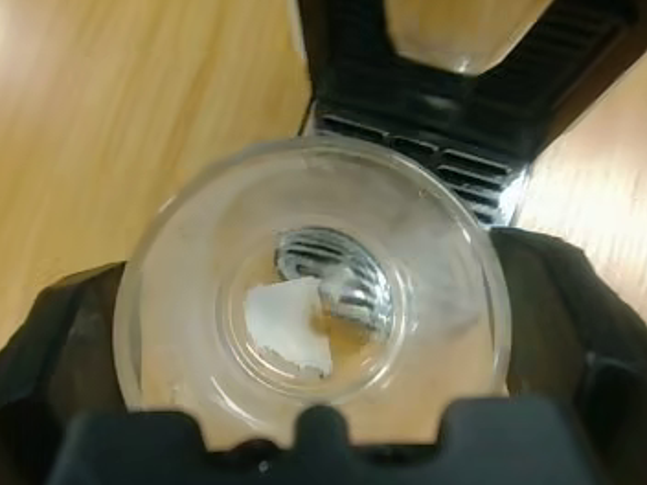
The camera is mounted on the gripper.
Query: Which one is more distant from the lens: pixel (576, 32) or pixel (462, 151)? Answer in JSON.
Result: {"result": "pixel (462, 151)"}
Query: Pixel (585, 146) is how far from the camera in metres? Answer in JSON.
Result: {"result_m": 0.225}
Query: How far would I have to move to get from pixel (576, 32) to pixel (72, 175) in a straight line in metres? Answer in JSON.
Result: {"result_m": 0.197}
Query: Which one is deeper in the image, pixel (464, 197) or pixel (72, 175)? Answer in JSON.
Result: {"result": "pixel (72, 175)"}
